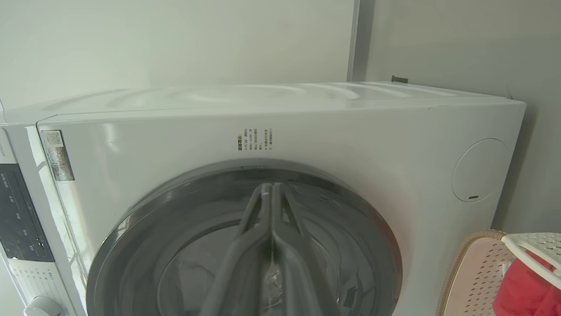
1. How far from the camera would you say the surface at x=427, y=149 is, in m? Leave out the unit.
0.378
2. What's the length of the vector from the surface at x=559, y=252 to the surface at x=506, y=123, in m? Leave out the unit.
0.179
3. From where this photo was taken, how far away is the surface at x=491, y=188, in m? Leave out the unit.
0.418
4. Now determine: the surface at x=506, y=123 or the surface at x=479, y=206, which is farther from the camera?
surface at x=479, y=206
